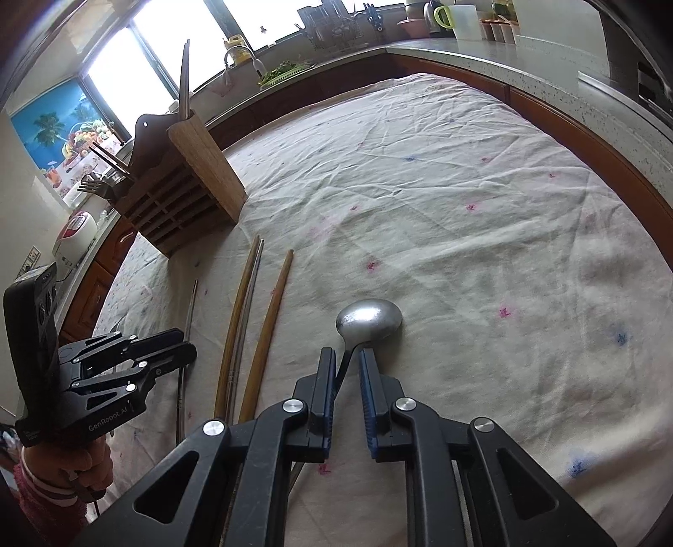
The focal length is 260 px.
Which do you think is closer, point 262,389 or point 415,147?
point 262,389

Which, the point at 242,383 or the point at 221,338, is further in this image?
the point at 221,338

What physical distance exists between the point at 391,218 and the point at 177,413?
0.23 metres

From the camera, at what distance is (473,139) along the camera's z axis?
208 mm

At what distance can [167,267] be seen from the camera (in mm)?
297

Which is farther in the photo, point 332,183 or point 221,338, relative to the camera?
point 332,183

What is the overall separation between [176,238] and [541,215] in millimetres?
393

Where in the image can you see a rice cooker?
(75, 240)

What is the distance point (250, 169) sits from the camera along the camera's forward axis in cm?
36.7

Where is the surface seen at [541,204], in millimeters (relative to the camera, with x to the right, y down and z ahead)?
(144, -60, 138)

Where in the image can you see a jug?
(462, 21)

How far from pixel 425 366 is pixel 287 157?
0.33m

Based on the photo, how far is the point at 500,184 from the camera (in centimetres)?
16.3

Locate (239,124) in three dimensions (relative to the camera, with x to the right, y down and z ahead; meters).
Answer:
(-0.527, -0.848, 1.066)

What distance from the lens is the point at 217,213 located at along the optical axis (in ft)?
0.87

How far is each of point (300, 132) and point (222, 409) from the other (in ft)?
1.42

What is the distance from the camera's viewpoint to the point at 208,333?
0.630 ft

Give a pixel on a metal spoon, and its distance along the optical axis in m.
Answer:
[370, 317], 0.137 m

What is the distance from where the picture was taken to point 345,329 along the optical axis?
0.455ft

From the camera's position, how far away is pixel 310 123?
1.327 feet
